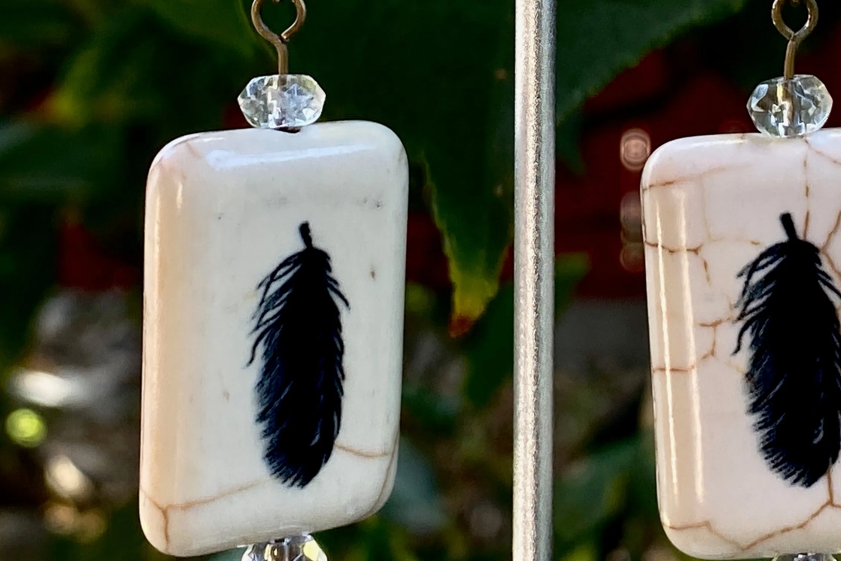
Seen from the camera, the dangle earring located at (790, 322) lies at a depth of 5.2 in.
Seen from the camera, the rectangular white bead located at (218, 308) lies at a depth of 5.0 in.
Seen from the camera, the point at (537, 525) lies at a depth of 5.0 in.
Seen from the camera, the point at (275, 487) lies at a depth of 5.1 in.
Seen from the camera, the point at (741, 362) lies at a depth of 5.2 in.
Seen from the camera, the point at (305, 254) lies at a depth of 5.1 in.
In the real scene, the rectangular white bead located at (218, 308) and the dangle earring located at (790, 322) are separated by 1.6 in, point to point.
